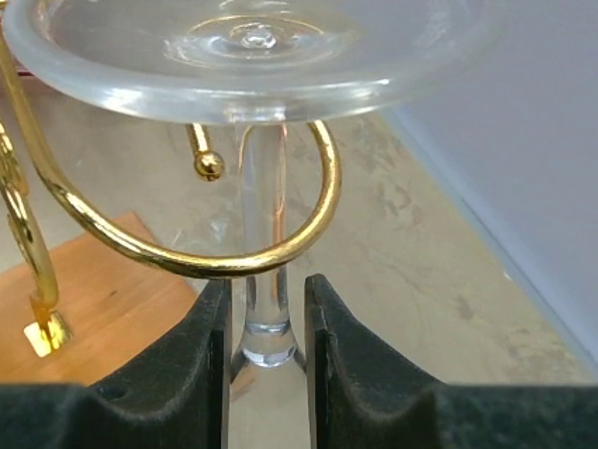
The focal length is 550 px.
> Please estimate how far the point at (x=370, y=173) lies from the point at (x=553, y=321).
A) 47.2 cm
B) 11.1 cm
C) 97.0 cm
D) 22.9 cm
D)
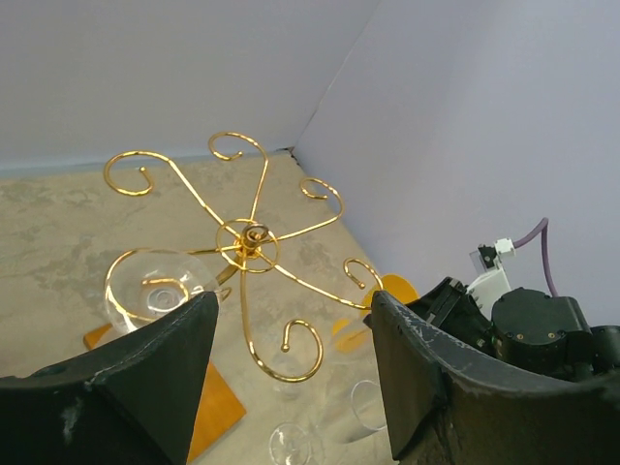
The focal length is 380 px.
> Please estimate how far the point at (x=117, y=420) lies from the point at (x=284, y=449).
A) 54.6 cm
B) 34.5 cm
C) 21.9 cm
A)
